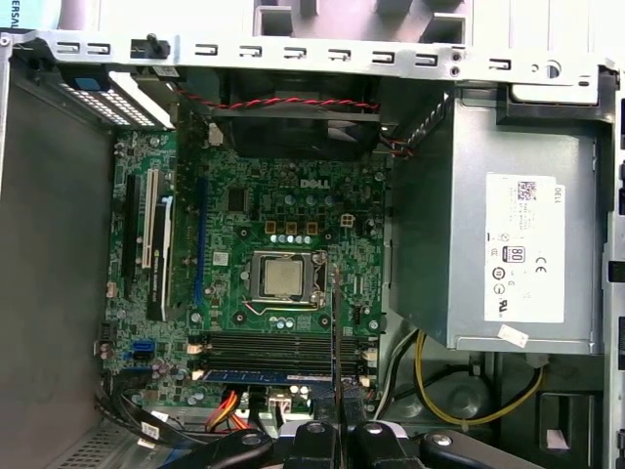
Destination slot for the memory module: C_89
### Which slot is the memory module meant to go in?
Slot C_89

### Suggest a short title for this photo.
Inside an open desktop computer

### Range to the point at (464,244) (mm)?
205 millimeters

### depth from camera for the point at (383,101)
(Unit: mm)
234 millimeters

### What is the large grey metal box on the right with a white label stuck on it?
It is the computer's power supply unit.

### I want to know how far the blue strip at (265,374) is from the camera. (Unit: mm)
326 millimeters

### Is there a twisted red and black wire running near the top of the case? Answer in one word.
Yes

